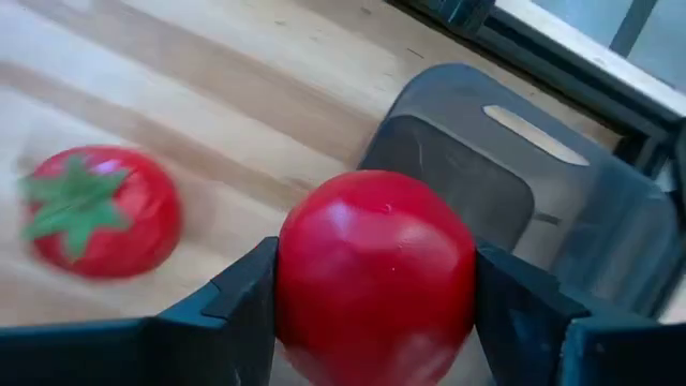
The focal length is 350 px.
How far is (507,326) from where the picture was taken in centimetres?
8.1

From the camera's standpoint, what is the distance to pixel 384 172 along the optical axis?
0.102 m

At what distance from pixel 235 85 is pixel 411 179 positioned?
0.487 ft

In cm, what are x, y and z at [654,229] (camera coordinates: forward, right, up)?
(22.0, 19.5, -2.3)

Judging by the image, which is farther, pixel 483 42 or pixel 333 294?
pixel 483 42

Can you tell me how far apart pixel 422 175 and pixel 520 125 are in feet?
0.231

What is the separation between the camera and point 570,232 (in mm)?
229

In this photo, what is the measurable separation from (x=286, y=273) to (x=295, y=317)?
11 millimetres

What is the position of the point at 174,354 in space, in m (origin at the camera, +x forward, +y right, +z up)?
(0.045, -0.023, -0.021)

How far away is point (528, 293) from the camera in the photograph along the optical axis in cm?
7.3

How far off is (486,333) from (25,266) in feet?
0.852

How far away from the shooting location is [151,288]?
0.217 metres

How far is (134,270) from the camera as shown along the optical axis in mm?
163

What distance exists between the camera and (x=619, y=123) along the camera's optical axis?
0.218 m

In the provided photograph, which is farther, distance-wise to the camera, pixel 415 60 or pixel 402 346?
pixel 415 60

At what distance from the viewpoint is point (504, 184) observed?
22.4 cm

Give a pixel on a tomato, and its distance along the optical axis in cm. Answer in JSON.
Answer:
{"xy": [374, 281], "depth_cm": 8.3}

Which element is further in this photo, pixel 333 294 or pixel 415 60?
pixel 415 60
